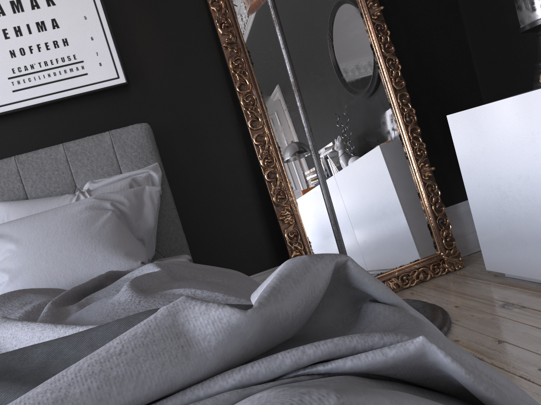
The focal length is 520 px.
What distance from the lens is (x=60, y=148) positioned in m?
2.55

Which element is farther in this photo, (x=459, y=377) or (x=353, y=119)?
(x=353, y=119)

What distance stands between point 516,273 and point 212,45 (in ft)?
6.49

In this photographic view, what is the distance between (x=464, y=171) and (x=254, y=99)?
1.16 metres

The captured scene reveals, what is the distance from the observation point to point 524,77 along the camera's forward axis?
2985mm

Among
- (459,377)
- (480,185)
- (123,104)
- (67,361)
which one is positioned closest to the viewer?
(459,377)

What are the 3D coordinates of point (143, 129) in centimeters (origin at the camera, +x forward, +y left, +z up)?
(265, 65, 37)

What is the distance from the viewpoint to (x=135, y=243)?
2136 millimetres

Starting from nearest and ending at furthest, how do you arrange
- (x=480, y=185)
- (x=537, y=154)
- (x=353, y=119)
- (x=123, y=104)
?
1. (x=537, y=154)
2. (x=480, y=185)
3. (x=123, y=104)
4. (x=353, y=119)

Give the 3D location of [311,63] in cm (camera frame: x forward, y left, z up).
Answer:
(295, -23, 79)

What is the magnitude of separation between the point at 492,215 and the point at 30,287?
2.10 meters

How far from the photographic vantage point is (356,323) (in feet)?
2.42

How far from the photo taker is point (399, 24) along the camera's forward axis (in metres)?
3.20

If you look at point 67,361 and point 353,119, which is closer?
point 67,361

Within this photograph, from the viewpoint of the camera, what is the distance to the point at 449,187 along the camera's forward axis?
329 cm

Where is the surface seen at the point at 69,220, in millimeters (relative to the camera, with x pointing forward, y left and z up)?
(2055, 802, -72)

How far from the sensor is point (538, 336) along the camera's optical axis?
1.94m

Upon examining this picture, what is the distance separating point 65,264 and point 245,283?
2.35 feet

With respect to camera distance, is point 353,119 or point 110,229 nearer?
point 110,229

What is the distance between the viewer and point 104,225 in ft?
6.82

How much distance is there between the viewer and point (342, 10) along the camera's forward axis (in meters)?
3.02

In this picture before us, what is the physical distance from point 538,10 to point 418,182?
3.42 feet

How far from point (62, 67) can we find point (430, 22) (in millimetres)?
2183
